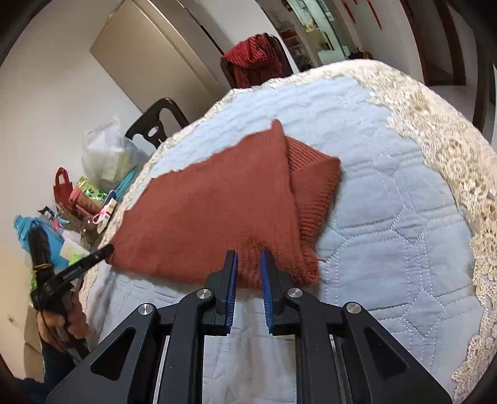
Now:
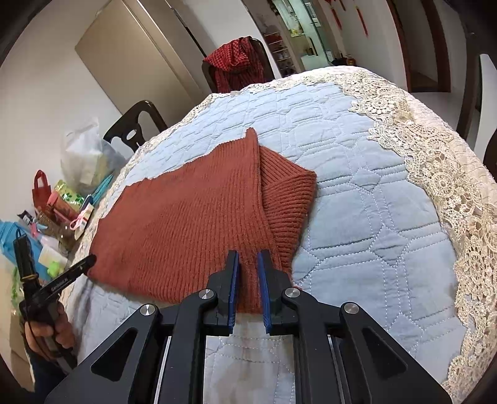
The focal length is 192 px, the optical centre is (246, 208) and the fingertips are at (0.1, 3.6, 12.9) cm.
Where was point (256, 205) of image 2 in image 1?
[284, 189]
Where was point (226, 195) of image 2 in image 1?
[255, 182]
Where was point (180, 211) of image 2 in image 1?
[209, 198]
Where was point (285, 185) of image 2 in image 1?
[311, 170]
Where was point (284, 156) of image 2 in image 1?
[309, 145]
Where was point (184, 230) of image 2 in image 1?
[216, 216]
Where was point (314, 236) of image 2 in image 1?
[340, 216]
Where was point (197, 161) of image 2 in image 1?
[224, 152]
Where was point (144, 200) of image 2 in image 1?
[171, 190]
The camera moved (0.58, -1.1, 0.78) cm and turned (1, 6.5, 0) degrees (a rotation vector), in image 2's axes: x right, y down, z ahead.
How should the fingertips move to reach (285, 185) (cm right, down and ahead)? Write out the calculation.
Same point in image 1: (311, 170)
Lens distortion: too large to triangulate
Depth by eye ≈ 15.0 cm
Right of the camera = (x - centre x) · depth / focal length = (285 - 246) · 15.0 / 192 = 3.0 cm
Down from the camera = (y - centre y) · depth / focal length = (185 - 208) · 15.0 / 192 = -1.8 cm
Offset = (right, down, depth) - fingertips = (3.0, -1.8, 15.0) - (0.1, 3.6, 12.9) = (2.9, -5.4, 2.1) cm
Would the fingertips close on that exact spot? no
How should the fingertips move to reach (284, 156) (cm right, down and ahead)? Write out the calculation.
Same point in image 1: (309, 145)
Lens distortion: small
With the camera's turn undone = (309, 145) rotated by (-1, -6.5, 0) degrees = (285, 151)
Parallax in y = 151 - 156 = -5 px, too small to triangulate
Depth by eye ≈ 19.5 cm
Right of the camera ≈ 4.0 cm
Down from the camera ≈ -5.5 cm
Offset = (right, down, depth) - fingertips = (4.0, -5.5, 19.5) - (0.1, 3.6, 12.9) = (3.9, -9.1, 6.6) cm
Would the fingertips close on that exact spot? no
